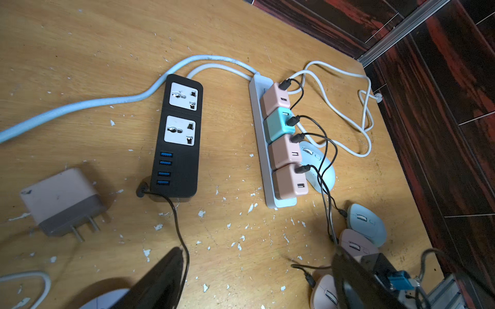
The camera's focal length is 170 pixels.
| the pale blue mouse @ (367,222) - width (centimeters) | 5.2 |
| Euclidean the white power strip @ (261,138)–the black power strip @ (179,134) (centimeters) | 12.8 |
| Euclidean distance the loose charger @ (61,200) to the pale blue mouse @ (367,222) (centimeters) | 44.0 |
